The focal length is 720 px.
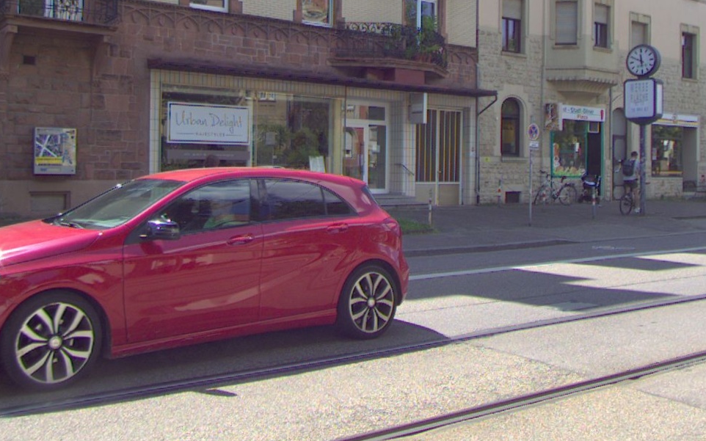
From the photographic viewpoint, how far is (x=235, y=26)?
18.7 meters

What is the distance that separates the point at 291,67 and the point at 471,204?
717 centimetres

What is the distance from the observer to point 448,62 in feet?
77.5

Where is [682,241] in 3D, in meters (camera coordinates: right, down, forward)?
(6.70, 0.38, 15.30)

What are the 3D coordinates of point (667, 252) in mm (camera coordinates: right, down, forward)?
(5415, 510, 12964)

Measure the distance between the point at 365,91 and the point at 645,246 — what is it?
10.0 m

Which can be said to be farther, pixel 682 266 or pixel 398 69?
pixel 398 69

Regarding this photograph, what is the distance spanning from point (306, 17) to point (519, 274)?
1272cm

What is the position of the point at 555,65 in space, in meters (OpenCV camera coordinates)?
(7.28, -5.39, 26.20)

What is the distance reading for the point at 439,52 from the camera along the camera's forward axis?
22574 mm

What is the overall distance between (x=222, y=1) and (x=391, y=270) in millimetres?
13984

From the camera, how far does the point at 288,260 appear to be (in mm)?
5780

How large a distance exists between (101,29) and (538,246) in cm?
1040

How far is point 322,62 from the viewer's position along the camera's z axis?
20638mm

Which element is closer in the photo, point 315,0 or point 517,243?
point 517,243

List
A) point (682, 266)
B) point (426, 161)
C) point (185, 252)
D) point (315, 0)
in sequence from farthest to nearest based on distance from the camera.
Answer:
point (426, 161) → point (315, 0) → point (682, 266) → point (185, 252)

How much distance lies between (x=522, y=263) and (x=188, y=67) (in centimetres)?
1049

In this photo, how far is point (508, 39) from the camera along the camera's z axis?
85.2 feet

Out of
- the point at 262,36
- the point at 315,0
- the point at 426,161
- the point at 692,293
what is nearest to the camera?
the point at 692,293

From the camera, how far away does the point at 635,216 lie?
21405 millimetres

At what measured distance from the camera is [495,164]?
25.2 metres

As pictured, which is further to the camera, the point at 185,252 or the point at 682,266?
the point at 682,266

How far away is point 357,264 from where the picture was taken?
625 centimetres
